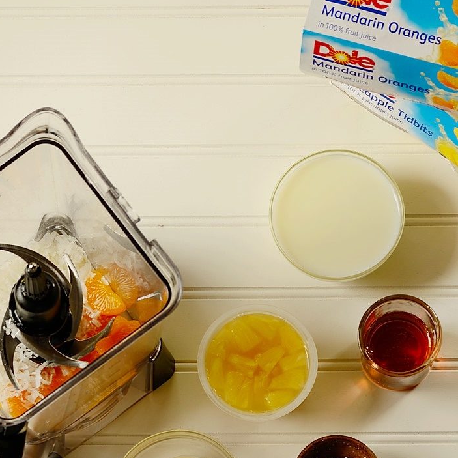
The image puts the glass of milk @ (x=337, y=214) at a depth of 81.0 centimeters.
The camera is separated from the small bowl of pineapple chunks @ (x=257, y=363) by 78.2 centimeters.
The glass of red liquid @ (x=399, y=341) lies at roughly 79.6 centimeters from the camera.
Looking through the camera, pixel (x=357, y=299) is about 81.1 centimeters away.
